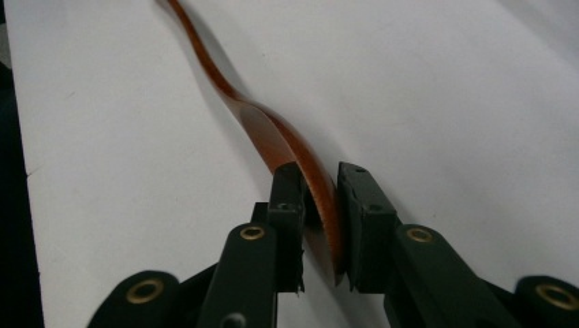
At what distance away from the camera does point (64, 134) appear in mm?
148

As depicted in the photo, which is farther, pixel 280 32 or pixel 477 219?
pixel 280 32

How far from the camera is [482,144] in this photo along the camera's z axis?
0.355 ft

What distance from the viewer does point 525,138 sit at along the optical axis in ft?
0.348

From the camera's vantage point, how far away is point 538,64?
0.377 feet

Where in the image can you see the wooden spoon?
(287, 146)

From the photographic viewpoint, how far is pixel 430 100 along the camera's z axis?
0.118 metres

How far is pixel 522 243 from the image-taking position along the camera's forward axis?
9.5cm

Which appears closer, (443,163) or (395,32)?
(443,163)

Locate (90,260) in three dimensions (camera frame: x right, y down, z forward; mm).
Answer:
(-81, 39, 120)

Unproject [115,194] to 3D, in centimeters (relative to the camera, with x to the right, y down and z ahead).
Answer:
(-7.6, 1.3, 13.0)

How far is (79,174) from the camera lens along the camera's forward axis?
0.137 meters

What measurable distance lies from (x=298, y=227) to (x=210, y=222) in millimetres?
57

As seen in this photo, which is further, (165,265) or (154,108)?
(154,108)

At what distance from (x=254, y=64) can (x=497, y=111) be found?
103 mm

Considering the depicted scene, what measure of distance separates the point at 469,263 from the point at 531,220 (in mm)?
26

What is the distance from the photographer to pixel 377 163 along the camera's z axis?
0.113m

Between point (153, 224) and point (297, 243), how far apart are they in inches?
3.01
